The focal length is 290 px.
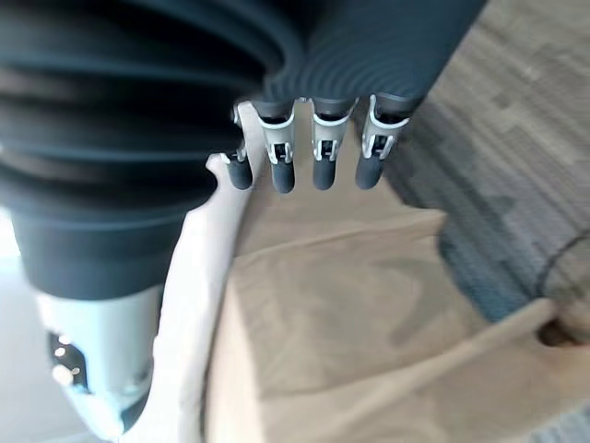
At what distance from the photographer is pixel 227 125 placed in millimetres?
65

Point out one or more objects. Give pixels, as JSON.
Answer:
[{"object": "skirt", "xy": [351, 304]}]

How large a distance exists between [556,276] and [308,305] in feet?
1.655

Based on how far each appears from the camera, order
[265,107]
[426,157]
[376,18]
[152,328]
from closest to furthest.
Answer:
[376,18] → [152,328] → [265,107] → [426,157]

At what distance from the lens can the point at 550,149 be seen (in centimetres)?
53.8

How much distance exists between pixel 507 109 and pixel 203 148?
76.1cm

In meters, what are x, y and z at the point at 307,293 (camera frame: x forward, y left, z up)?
(0.363, -0.033, -0.072)

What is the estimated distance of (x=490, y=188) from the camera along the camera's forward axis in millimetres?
626

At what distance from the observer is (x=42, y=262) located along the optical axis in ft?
0.202

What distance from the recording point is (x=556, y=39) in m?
0.525

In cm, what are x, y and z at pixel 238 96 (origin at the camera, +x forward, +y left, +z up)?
(6.5, 1.0, 3.1)

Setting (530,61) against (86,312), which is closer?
(86,312)

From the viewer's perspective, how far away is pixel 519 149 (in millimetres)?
582

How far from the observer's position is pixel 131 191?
0.057 meters

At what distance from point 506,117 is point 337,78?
0.720 meters

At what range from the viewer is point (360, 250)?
418mm

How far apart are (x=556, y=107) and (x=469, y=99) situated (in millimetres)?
173

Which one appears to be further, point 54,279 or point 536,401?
point 536,401
